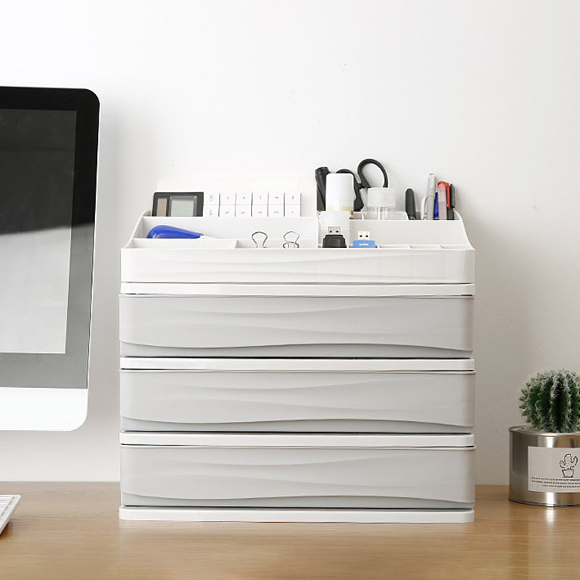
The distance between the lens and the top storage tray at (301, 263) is 39.5 in.
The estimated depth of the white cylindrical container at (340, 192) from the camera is 43.1 in.
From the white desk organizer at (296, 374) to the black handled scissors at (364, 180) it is 9.2 in.
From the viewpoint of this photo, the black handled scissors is 44.7 in away.
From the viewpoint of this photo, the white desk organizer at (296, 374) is 39.6 in away.
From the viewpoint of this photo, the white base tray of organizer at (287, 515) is 39.6 in away.
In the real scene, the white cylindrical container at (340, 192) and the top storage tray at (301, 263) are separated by 4.7 in, point to point.
